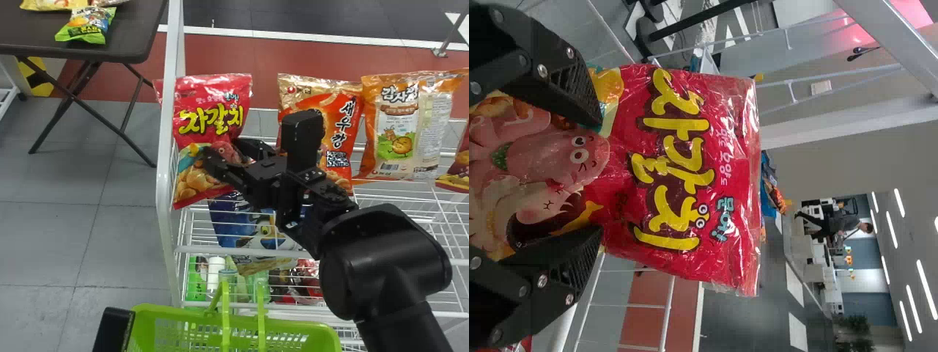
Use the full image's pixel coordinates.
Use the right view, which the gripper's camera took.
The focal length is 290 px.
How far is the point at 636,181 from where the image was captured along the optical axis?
6.30 inches

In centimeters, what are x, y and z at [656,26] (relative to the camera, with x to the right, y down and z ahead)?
(-41.3, -122.5, 237.9)

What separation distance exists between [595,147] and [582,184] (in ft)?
0.07

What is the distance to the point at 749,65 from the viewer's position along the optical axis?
225.6cm

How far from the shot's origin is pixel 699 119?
0.628 feet

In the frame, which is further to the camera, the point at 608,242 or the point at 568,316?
the point at 568,316

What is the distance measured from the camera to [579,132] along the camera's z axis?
160 mm

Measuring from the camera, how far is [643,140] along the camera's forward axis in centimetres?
17.4

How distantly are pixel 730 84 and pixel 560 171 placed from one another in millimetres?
147

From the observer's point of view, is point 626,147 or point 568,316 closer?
point 626,147

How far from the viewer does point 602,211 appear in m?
0.16

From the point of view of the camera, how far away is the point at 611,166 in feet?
0.52

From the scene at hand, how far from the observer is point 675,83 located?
197mm

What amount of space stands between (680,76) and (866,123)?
14.7 centimetres

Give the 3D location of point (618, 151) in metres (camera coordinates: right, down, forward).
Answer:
(-0.050, -0.013, 0.164)

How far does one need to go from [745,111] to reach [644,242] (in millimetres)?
132

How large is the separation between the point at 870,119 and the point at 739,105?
10.0 cm

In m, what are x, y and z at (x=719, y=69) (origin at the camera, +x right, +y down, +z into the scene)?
(0.112, -0.893, 2.448)

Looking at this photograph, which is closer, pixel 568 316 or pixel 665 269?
pixel 665 269

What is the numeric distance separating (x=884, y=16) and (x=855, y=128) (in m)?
0.09

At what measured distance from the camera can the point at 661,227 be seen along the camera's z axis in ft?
0.53
